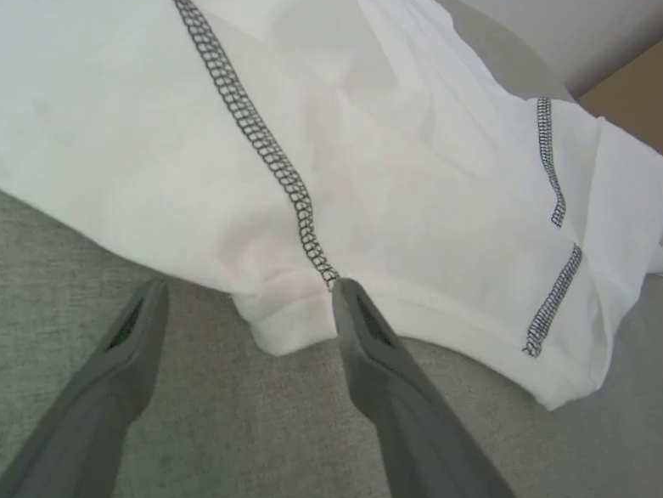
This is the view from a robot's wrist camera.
Q: So how much further back is the spot at pixel (638, 327) than the spot at pixel (89, 28), then?
[1] 14.4 inches
[2] 25.6 inches
[3] 45.3 inches
[4] 8.1 inches
A: [4]
Q: Which is closer to where the photo was taken from, the spot at pixel (460, 132) or the spot at pixel (120, 54)?
[1] the spot at pixel (460, 132)
[2] the spot at pixel (120, 54)
A: [2]
Q: Looking at this photo, what's the depth of the spot at pixel (448, 202)?
[1] 4.7 inches
[2] 7.3 inches
[3] 1.9 inches
[4] 3.0 inches
A: [2]
Q: The spot at pixel (582, 311) and the spot at pixel (227, 123): which one is nearer to the camera?
[1] the spot at pixel (227, 123)
[2] the spot at pixel (582, 311)
A: [1]
Q: need distance the spot at pixel (227, 123) to the spot at pixel (582, 311)
[1] 2.9 inches
[2] 7.8 inches
[3] 4.7 inches
[4] 1.8 inches
A: [2]
